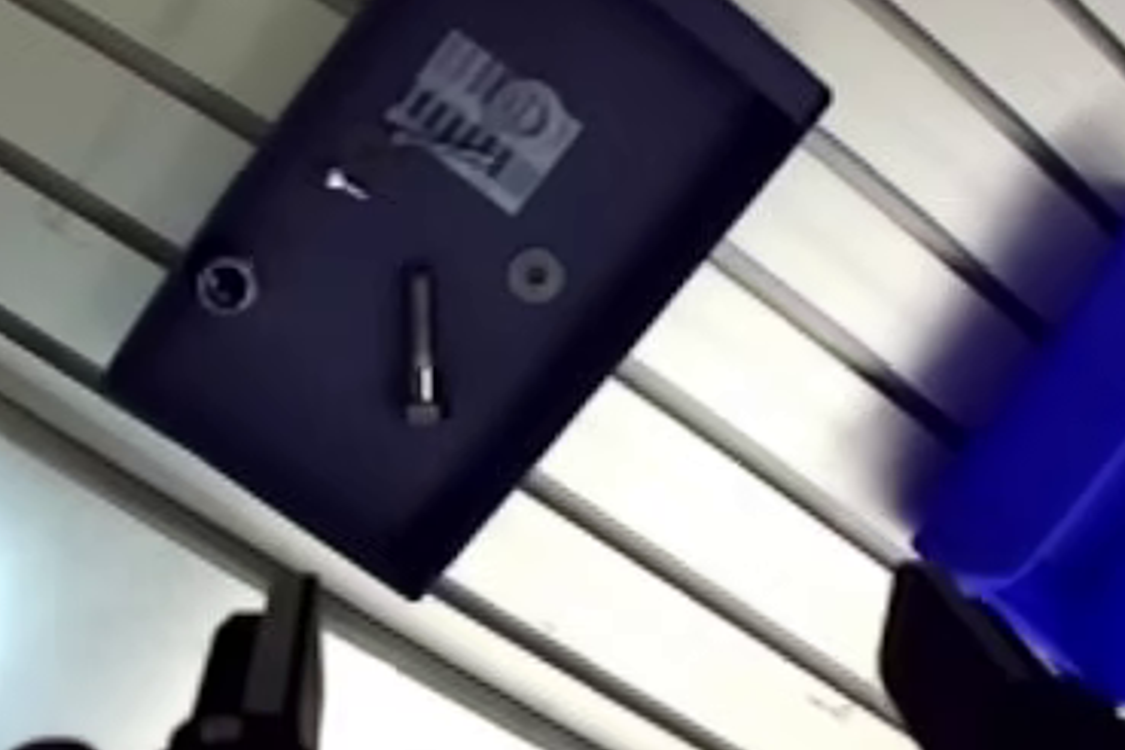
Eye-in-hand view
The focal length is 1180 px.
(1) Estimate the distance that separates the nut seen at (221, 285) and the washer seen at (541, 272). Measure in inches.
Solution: 4.0
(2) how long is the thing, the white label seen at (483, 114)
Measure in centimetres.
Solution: 5.1
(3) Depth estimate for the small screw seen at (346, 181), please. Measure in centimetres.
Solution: 35.1
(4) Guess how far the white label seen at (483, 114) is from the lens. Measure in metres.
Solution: 0.348
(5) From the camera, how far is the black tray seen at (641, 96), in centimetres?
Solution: 34.7
